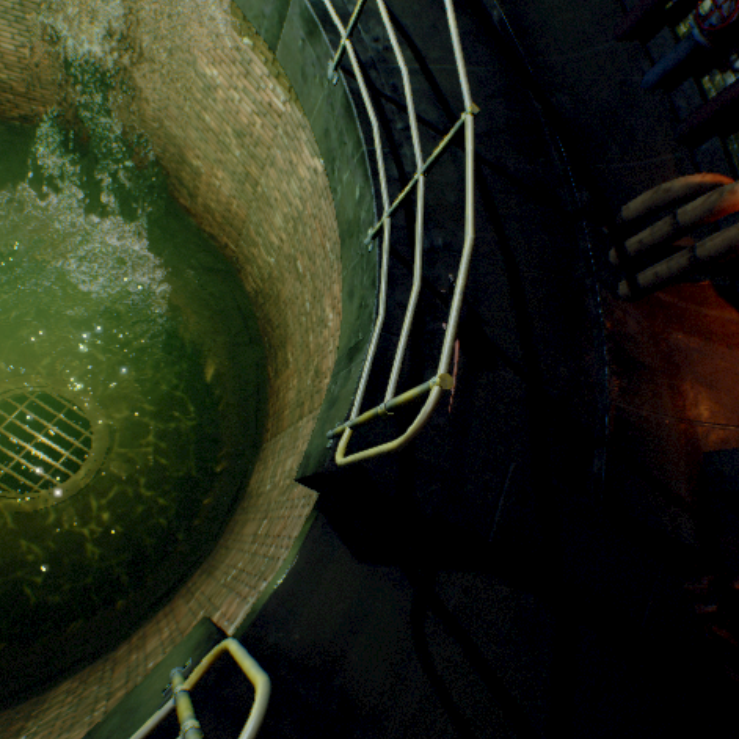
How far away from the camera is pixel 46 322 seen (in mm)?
12527

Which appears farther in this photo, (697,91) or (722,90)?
(697,91)

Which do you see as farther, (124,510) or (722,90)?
(124,510)

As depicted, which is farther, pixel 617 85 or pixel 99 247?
pixel 99 247

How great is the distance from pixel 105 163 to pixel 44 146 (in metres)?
0.95

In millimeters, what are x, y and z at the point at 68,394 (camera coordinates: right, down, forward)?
(-7163, 590, 12376)

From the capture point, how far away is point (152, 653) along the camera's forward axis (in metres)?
4.93

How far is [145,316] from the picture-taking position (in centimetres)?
1295

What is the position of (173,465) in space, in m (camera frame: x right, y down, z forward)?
(-4.83, 2.36, 12.73)

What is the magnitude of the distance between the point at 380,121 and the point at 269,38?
4.91 ft

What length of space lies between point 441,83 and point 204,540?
7.76m

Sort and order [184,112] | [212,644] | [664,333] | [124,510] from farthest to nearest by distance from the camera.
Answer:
[124,510]
[184,112]
[664,333]
[212,644]

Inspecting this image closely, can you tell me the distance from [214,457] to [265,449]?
5852 mm

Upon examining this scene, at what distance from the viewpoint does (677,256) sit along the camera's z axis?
3.74m

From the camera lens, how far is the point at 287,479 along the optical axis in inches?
213

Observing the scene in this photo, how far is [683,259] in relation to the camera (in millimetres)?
3682

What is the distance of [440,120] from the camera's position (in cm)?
410

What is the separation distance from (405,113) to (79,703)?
6.07 meters

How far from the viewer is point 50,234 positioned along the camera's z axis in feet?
35.0

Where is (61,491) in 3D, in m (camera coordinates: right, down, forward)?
(-6.93, 2.76, 11.76)

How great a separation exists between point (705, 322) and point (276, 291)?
17.1 ft

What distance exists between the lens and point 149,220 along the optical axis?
30.6ft

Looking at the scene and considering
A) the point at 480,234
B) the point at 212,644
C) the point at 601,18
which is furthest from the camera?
the point at 601,18
